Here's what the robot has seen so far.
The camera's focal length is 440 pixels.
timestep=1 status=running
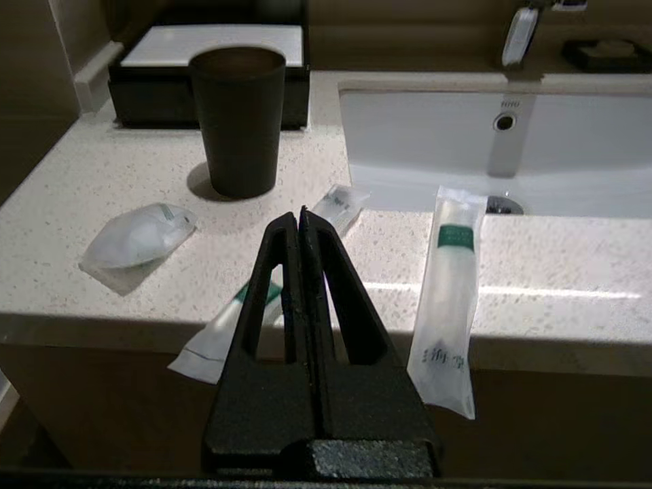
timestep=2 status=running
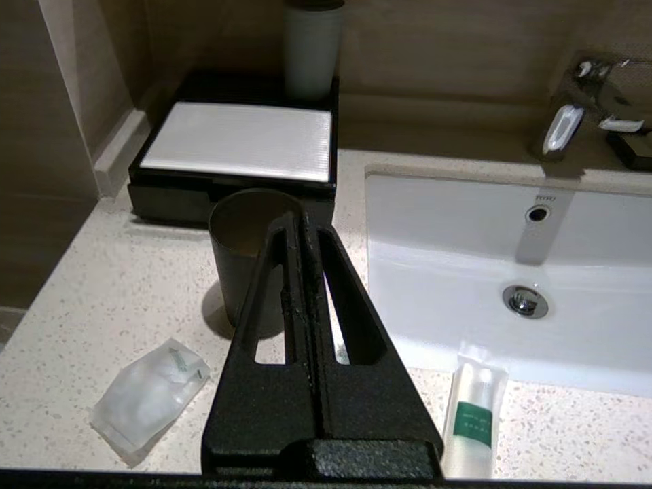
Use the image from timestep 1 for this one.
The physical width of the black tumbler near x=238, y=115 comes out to 6.5 centimetres.
